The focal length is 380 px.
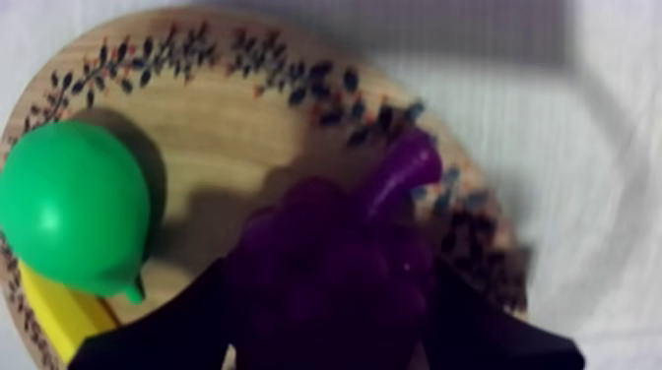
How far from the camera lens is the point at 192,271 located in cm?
14.9

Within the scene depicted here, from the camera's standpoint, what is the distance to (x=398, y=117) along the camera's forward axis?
0.406 ft

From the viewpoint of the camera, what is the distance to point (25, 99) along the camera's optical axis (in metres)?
0.137

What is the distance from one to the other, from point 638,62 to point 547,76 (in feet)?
0.154

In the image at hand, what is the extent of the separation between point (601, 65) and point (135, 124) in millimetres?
186

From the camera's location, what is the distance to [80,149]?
105 mm

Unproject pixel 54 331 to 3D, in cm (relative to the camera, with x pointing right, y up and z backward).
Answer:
(-13.1, -6.6, -12.9)

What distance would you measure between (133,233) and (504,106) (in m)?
0.138

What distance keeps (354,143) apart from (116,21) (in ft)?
0.355

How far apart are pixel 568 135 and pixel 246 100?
0.391ft

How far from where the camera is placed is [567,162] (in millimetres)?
128

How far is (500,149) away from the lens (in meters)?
0.129

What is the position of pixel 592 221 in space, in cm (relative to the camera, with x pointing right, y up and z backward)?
(10.2, -1.4, -13.1)

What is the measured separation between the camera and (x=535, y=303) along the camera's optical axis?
0.141 m

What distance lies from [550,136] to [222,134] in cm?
12.1

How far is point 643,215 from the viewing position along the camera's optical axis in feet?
0.420

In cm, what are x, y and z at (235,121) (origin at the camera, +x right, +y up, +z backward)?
(-3.8, 2.3, -13.2)

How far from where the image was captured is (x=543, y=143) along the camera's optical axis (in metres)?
0.127
